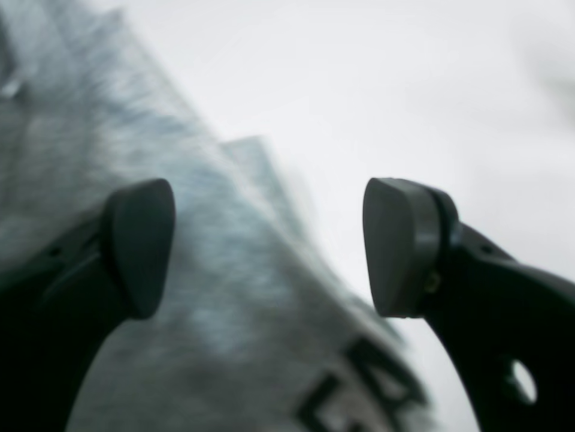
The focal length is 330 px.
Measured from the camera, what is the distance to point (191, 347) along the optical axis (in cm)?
13.3

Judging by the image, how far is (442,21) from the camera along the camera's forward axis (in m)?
0.205

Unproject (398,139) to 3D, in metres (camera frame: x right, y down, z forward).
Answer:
(0.061, -0.042, 0.181)

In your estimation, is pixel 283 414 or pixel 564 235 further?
pixel 564 235

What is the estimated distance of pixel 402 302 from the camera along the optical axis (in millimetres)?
83

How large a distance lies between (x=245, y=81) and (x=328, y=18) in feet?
0.214

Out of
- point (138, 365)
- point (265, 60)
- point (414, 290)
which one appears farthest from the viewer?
point (265, 60)

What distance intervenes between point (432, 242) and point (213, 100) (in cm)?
14.3

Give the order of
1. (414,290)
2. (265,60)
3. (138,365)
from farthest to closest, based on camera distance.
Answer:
(265,60) → (138,365) → (414,290)

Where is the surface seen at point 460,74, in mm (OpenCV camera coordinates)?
(103, -85, 197)

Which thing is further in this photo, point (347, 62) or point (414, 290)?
point (347, 62)

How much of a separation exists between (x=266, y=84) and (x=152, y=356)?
14.7 centimetres

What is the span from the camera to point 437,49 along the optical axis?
19.9cm

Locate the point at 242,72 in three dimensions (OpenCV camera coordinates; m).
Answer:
(-0.025, -0.080, 0.182)

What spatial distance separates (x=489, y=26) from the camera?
0.209 metres

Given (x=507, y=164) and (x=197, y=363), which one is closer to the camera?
(x=197, y=363)

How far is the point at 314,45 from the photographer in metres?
0.190

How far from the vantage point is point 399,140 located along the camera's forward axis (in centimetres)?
18.2

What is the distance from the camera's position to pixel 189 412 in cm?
13.4

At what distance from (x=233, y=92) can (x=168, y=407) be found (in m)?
0.156

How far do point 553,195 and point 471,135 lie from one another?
2.32 inches

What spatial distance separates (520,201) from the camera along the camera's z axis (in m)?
0.188

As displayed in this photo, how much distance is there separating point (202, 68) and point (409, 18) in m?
0.130
